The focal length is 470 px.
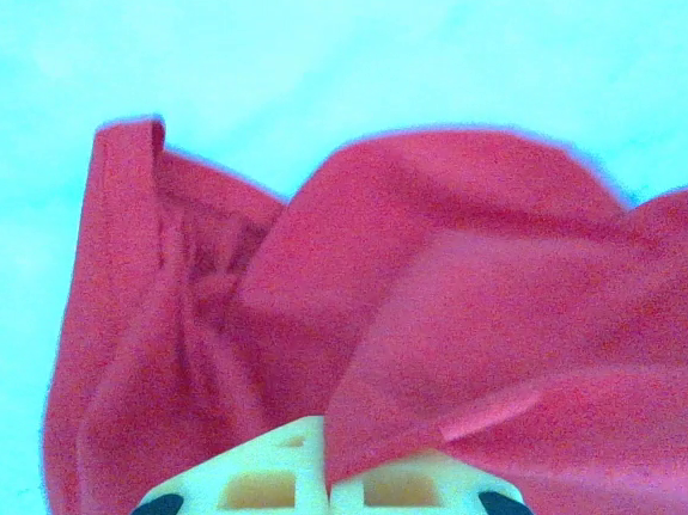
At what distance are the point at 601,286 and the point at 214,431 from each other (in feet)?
0.55

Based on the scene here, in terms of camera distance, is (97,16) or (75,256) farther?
(97,16)

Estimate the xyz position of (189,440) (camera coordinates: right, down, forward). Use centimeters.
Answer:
(-5.7, 6.7, 16.8)

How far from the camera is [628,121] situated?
27.7 centimetres

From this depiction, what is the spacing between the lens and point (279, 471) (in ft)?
0.23

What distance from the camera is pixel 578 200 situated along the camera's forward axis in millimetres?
244

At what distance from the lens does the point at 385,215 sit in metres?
0.22

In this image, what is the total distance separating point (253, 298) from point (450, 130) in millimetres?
131

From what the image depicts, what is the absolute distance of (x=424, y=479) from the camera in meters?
0.07

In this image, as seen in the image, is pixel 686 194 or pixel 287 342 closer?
pixel 287 342

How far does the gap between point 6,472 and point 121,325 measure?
0.08 m

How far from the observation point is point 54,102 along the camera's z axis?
0.698 ft

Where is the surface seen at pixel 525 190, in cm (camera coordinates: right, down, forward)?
(9.0, -3.3, 23.8)

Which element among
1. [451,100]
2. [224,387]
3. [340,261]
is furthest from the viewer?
[451,100]

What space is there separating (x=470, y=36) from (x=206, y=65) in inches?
5.76

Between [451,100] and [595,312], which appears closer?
[595,312]

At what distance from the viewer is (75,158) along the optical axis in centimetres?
21.0

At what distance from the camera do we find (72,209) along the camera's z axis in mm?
206

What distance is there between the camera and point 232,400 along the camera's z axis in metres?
0.18

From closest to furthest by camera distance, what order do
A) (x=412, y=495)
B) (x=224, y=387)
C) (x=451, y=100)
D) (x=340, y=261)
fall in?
(x=412, y=495)
(x=224, y=387)
(x=340, y=261)
(x=451, y=100)

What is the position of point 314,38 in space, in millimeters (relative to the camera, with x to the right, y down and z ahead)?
(-16, -114, 246)

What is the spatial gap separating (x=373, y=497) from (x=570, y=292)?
154mm

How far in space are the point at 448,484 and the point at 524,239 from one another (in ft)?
0.57
